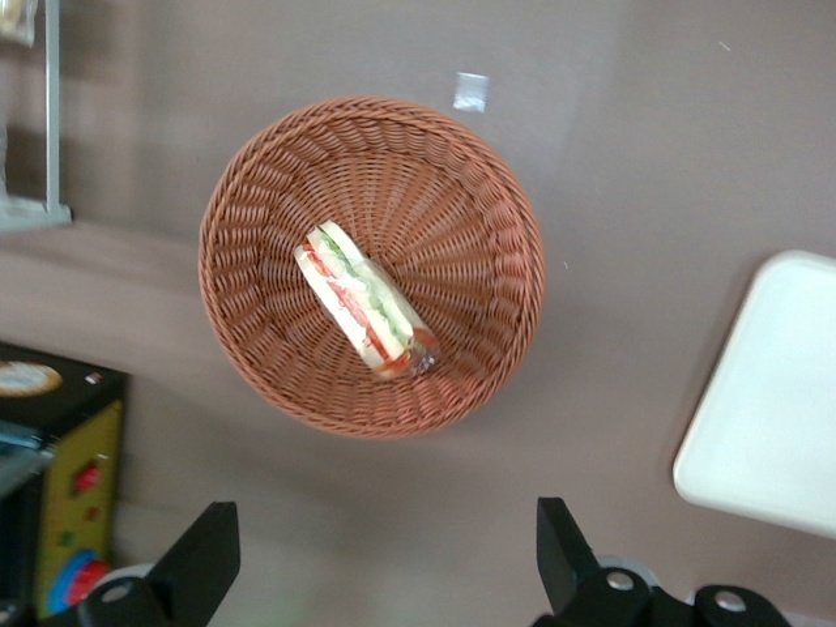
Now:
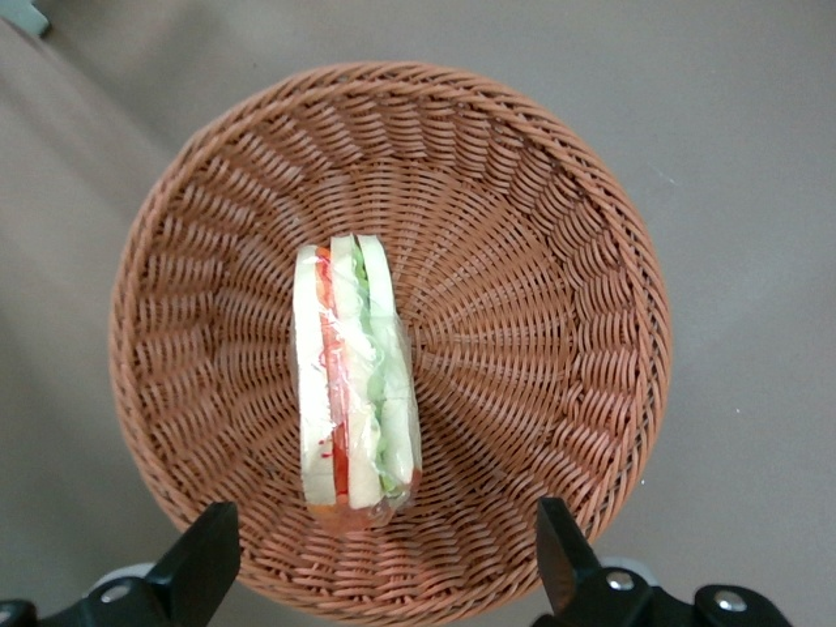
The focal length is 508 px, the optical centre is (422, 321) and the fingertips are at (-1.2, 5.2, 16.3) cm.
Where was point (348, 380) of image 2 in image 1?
[359, 305]
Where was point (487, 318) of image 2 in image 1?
[434, 243]
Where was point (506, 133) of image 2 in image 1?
[413, 129]
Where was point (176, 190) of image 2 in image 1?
[221, 213]
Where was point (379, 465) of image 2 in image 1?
[395, 335]
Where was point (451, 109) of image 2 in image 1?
[375, 120]
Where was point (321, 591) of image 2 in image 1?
[418, 419]
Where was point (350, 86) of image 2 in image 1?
[310, 122]
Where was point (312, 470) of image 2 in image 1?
[366, 354]
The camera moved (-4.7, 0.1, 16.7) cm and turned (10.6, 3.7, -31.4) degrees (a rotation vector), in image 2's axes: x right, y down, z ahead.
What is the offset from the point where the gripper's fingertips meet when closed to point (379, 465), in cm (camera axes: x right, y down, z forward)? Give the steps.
Same point in image 1: (395, 335)
Lens distortion: small
With the camera's turn undone = (395, 335) rotated by (-10.6, -3.7, 31.4) degrees = (334, 401)
Shift in y = 401 - 465 = -64 px
Pixels from centre = 401 - 321 = 80 px
Depth = (focal length * move down - pixels from centre * move ahead) / shift = (508 * 0.1 - 80 * 16.7) / (-64) = (50.8 - 1336) / (-64) = -1285.2 / (-64) = 20.1 cm
Right of the camera = (x - centre x) * depth / focal length = (379 - 422) * 20.1 / 508 = -1.7 cm
Down from the camera = (y - centre y) * depth / focal length = (465 - 321) * 20.1 / 508 = 5.7 cm
From the fingertips = (right, down, depth) - fingertips = (-1.7, 5.7, 20.1) - (-1.2, 5.2, 16.3) = (-0.5, 0.5, 3.8) cm
Would closing now pinch that exact spot? no
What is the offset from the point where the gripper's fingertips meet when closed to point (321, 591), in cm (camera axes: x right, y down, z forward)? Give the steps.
Same point in image 1: (418, 419)
Lens distortion: small
With the camera's turn undone = (418, 419) rotated by (-10.6, -3.7, 31.4) degrees = (306, 490)
Shift in y = 490 - 591 = -101 px
Pixels from centre = 490 - 321 = 169 px
Depth = (focal length * move down - pixels from centre * move ahead) / shift = (508 * 0.1 - 169 * 16.7) / (-101) = (50.8 - 2822.3) / (-101) = -2771.5 / (-101) = 27.4 cm
Right of the camera = (x - centre x) * depth / focal length = (321 - 422) * 27.4 / 508 = -5.4 cm
Down from the camera = (y - centre y) * depth / focal length = (591 - 321) * 27.4 / 508 = 14.6 cm
From the fingertips = (right, down, depth) - fingertips = (-5.4, 14.6, 27.4) - (-1.2, 5.2, 16.3) = (-4.2, 9.4, 11.1) cm
Would closing now pinch that exact spot? no
